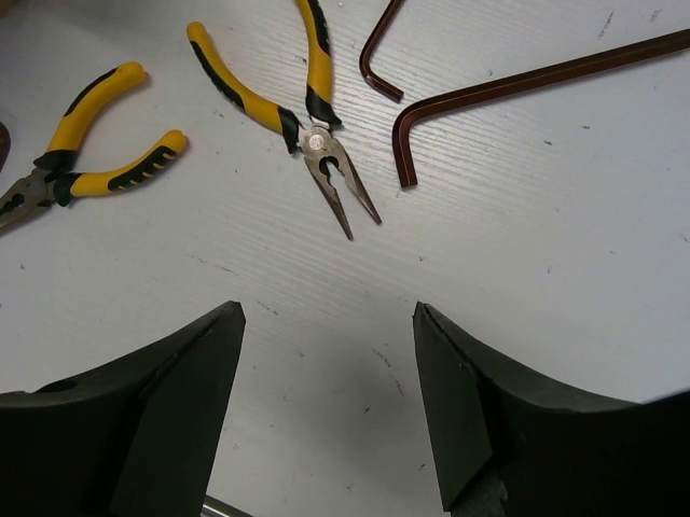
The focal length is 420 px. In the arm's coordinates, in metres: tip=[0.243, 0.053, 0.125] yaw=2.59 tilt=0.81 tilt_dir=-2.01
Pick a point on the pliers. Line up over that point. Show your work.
Pliers: at (319, 145)
Going straight down, the gripper lands at: (358, 276)
Error right in the picture ≈ -0.022 m
Error up in the picture ≈ 0.078 m
Picture right, in the arm's axes = (cos(yaw), sin(yaw)) = (cos(2.59), sin(2.59)) = (-0.852, 0.524)
Picture up, in the arm's axes = (-sin(yaw), cos(yaw)) = (-0.524, -0.852)
Move = error right × picture right + error up × picture up = -0.022 × (-0.852, 0.524) + 0.078 × (-0.524, -0.852) = (-0.022, -0.078) m
Goal = tip + move = (0.243, 0.053) + (-0.022, -0.078) = (0.221, -0.025) m
Distance to move = √((-0.022)² + (-0.078)²) = 0.081 m
Lined up before the move (within 0.02 m)? 0.081 ≥ 0.02, so no
